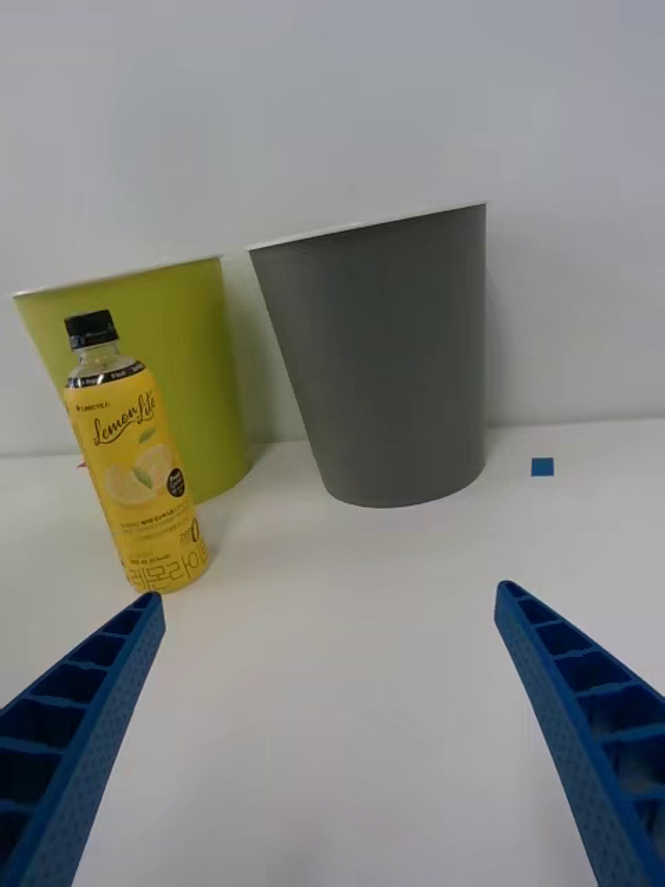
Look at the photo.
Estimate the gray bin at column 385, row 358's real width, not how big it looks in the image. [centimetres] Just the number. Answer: 16.9
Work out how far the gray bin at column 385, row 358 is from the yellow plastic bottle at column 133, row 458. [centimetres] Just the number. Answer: 19.7
